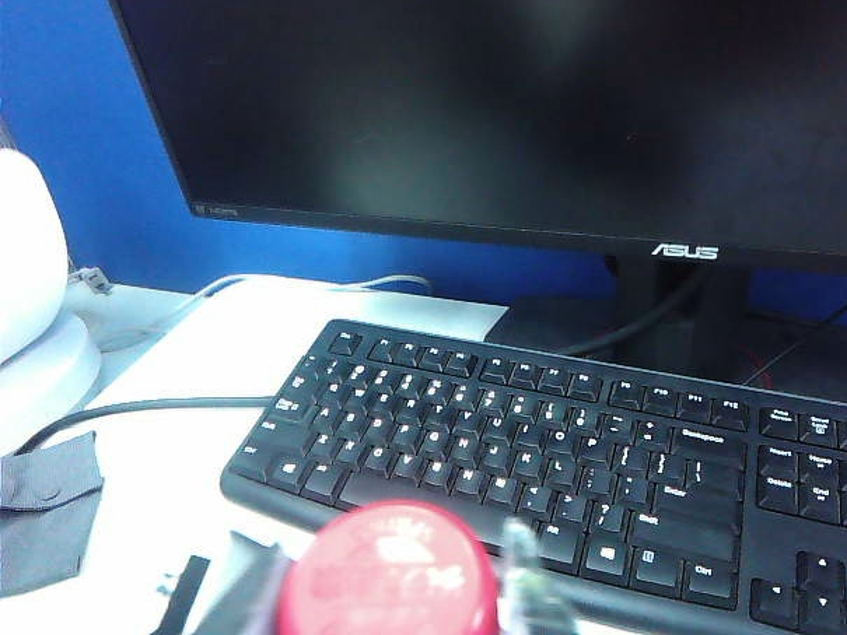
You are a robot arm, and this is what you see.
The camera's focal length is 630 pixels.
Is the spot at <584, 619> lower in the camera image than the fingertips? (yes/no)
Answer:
yes
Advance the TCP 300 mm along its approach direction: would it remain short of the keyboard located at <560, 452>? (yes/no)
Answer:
no
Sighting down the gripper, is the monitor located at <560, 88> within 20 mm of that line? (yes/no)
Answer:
no
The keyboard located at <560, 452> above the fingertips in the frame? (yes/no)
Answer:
yes
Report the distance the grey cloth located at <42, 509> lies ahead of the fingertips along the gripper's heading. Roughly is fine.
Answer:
~191 mm
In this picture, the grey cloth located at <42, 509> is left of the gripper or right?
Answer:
left
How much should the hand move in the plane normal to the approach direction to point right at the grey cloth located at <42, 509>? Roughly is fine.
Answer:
left: 242 mm, down: 226 mm
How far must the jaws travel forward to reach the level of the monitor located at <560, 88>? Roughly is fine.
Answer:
~235 mm
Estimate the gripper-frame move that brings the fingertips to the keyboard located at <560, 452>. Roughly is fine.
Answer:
right: 64 mm, down: 180 mm, forward: 199 mm
